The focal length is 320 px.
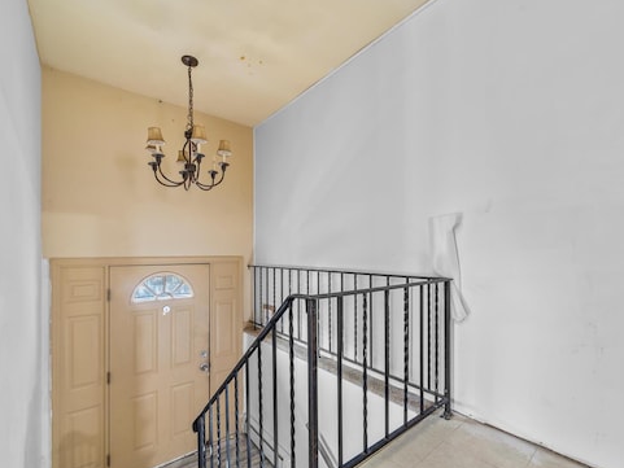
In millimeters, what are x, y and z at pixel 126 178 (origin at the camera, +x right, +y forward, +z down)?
(-1906, 3250, -561)

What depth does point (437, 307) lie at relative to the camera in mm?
1957

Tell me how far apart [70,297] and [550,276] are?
3729 mm

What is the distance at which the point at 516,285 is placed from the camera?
174 centimetres

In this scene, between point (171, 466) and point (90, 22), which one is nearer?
point (90, 22)

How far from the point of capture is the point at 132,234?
3.25 meters

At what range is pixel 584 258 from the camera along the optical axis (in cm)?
153

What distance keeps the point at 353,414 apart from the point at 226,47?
10.1 feet

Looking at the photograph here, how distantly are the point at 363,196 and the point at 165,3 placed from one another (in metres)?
1.96

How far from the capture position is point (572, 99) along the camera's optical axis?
5.34ft

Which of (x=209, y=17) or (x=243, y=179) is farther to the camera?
(x=243, y=179)

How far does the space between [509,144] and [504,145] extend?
3 centimetres

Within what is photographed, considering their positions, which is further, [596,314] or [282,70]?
[282,70]

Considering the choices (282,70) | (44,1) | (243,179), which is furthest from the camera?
(243,179)

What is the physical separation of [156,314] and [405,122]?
3058 millimetres

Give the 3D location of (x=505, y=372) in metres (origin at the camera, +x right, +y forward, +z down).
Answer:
(1.09, 1.75, 0.79)

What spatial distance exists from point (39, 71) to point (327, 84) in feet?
8.32

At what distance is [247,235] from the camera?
4081mm

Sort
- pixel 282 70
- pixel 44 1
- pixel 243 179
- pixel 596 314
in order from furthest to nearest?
1. pixel 243 179
2. pixel 282 70
3. pixel 44 1
4. pixel 596 314

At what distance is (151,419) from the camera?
319 centimetres

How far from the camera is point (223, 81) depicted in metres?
3.13

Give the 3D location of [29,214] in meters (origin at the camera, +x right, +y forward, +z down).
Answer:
(-1.97, 2.19, -0.13)

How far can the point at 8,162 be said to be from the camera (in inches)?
62.1
